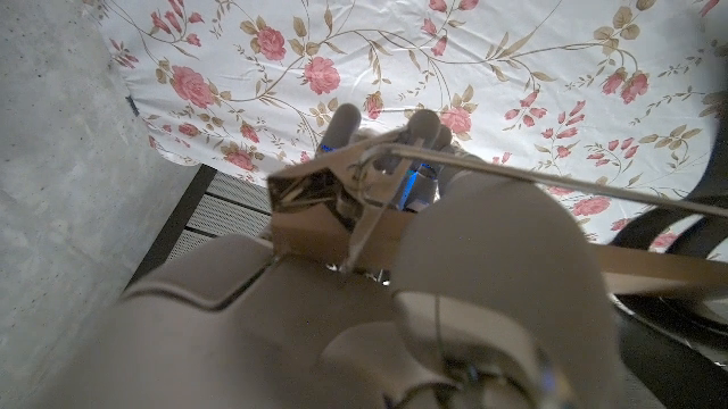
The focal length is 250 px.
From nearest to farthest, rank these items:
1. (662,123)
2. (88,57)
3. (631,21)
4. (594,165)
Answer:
(631,21), (662,123), (594,165), (88,57)

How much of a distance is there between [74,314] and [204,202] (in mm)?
621

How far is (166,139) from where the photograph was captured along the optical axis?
2.077 ft

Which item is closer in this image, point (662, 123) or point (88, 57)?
point (662, 123)

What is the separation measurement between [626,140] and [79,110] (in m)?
1.145

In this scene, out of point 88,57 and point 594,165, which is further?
point 88,57

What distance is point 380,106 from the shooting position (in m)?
0.454

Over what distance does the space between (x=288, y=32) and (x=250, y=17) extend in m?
0.058

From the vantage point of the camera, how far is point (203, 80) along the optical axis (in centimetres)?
48.2

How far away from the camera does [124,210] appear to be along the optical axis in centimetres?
89.0

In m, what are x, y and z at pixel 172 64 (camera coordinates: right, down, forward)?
(-0.365, -0.256, 0.470)

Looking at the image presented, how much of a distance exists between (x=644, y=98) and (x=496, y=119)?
194 millimetres

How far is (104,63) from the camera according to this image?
63.2 centimetres

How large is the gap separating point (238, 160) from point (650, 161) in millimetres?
837

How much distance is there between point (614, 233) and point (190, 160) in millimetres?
1086

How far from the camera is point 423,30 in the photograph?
35.3 centimetres

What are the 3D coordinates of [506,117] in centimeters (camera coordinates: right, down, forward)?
(23.2, -14.9, 42.5)

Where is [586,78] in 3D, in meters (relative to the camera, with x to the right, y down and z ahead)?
(0.312, -0.178, 0.362)

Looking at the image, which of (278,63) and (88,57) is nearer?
(278,63)

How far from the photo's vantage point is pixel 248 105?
50.7 cm

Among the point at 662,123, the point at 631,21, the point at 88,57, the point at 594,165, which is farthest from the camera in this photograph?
the point at 88,57

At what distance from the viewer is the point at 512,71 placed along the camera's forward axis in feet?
1.217

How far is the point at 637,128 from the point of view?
1.317 feet
